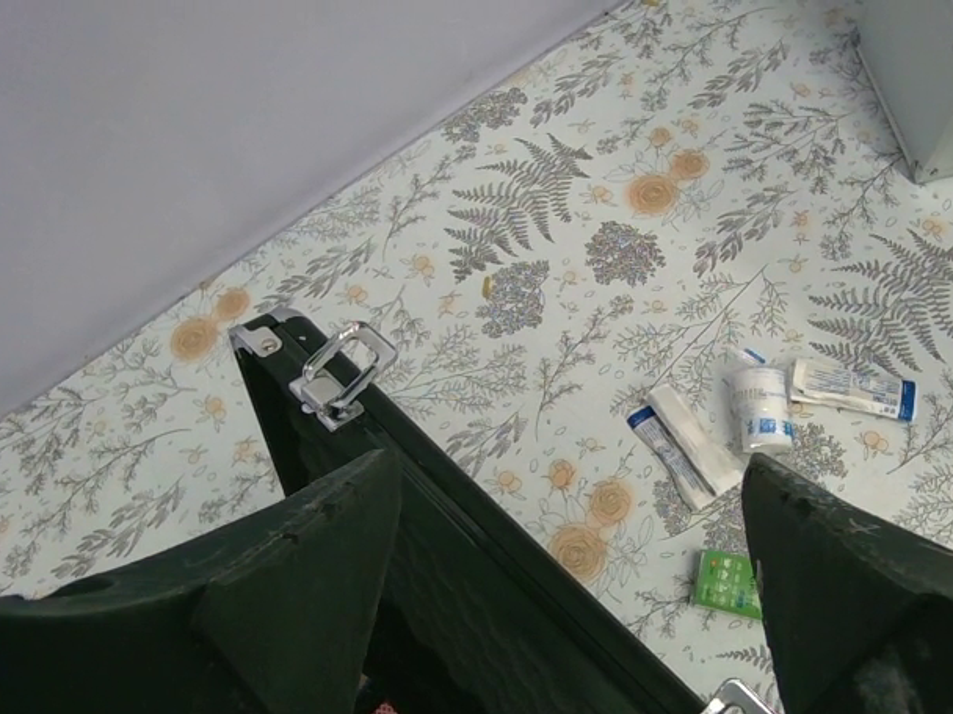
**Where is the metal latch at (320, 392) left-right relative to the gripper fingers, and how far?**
0.093m left, approximately.

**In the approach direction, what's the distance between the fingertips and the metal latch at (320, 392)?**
Around 0.076m to go.

